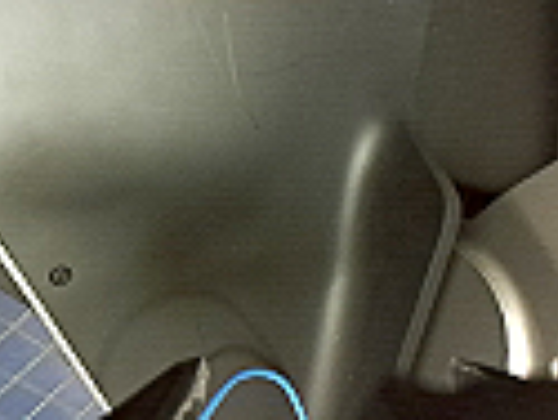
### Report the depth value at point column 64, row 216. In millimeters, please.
167

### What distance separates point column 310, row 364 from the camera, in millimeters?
232

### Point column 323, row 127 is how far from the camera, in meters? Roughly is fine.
0.21

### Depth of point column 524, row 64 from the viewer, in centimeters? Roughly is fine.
32

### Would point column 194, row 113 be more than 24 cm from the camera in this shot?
No

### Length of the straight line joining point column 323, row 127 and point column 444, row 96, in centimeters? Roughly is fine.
12

